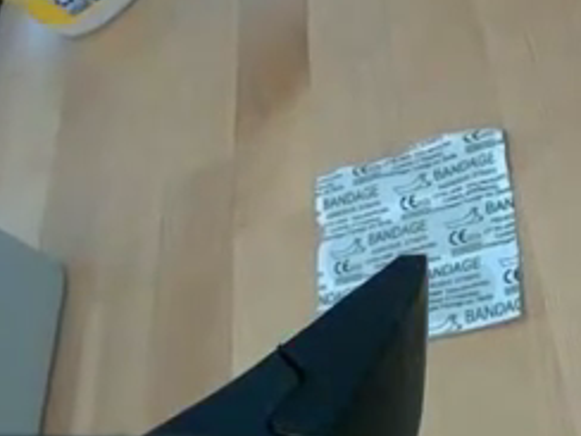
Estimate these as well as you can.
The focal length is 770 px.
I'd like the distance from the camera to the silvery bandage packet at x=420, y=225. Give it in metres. About 0.308 metres
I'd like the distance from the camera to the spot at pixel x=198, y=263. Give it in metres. About 0.381 metres
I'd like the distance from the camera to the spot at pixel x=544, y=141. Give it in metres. About 0.286 metres
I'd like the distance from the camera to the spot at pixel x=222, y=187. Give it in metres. About 0.394 metres
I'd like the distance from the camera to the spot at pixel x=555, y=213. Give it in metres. About 0.271 metres
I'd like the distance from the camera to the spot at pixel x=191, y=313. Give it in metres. About 0.371 metres
